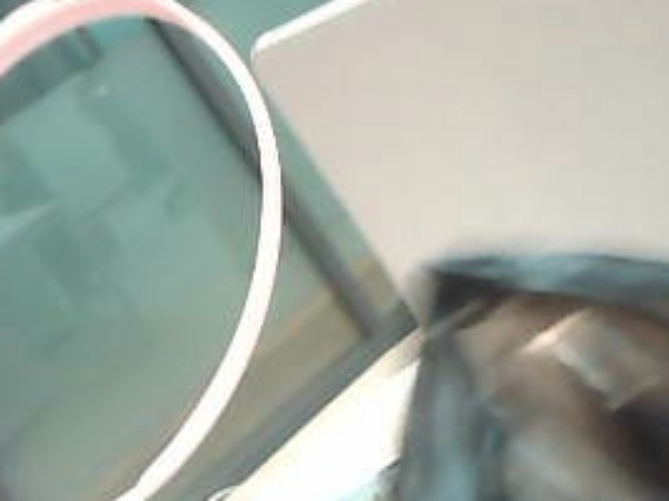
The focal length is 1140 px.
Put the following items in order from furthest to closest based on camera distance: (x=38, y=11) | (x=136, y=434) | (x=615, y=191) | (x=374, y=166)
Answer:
(x=136, y=434) → (x=374, y=166) → (x=615, y=191) → (x=38, y=11)

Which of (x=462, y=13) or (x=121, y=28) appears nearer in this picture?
(x=462, y=13)

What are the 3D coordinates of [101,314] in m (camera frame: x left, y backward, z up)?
(0.632, -3.123, -0.172)

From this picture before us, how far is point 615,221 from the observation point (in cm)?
65.9

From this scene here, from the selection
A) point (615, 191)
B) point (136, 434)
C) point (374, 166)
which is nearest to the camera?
point (615, 191)

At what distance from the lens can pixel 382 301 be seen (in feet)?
11.321

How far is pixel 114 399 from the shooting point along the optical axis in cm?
313.1

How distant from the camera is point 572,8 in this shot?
0.569 meters

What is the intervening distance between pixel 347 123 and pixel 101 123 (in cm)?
240.4

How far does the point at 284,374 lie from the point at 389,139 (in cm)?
258.4

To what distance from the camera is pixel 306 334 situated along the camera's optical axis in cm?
339.7

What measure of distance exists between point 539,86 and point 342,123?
260 millimetres

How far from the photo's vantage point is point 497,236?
0.786m

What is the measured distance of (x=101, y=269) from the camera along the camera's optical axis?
3129 millimetres

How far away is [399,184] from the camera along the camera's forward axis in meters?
0.853

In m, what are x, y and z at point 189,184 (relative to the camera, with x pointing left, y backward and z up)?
(0.414, -3.243, 0.190)

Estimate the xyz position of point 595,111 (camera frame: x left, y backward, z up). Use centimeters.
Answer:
(-14.0, -60.7, 7.5)

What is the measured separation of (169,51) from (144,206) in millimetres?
453

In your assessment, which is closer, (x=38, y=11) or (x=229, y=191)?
(x=38, y=11)

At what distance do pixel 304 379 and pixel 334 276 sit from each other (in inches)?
12.36

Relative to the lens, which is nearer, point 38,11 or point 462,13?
point 38,11

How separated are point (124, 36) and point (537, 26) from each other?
2738 millimetres

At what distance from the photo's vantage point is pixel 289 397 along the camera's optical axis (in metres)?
3.324
